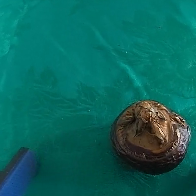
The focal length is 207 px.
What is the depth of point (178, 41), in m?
0.171
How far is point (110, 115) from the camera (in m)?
0.130
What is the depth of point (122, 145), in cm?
9.7
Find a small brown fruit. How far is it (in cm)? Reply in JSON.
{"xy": [150, 136], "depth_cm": 9.4}
